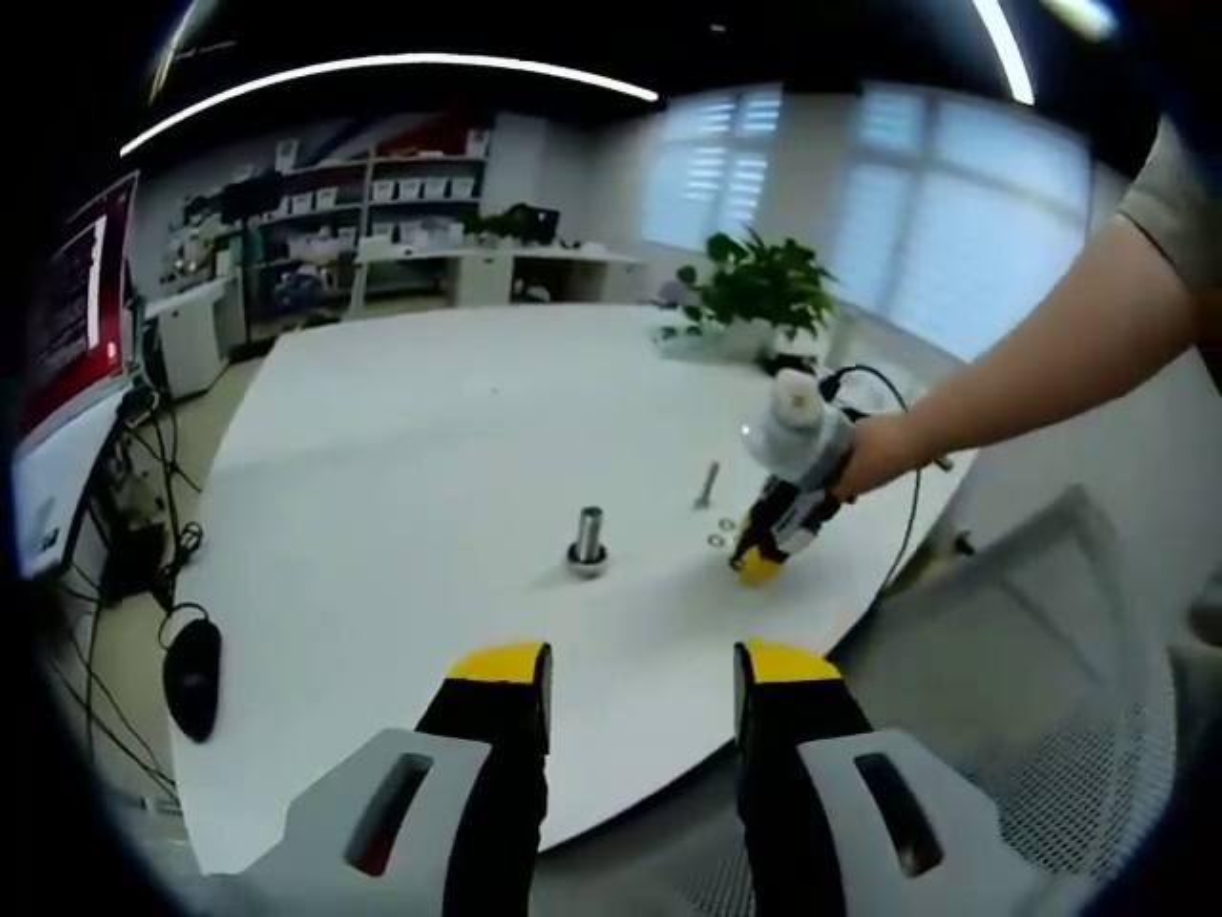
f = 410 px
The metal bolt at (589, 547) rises 2.6 in from the table.
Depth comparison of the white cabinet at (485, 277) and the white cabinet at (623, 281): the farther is the white cabinet at (623, 281).
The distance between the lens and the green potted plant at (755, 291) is 35.5 in.
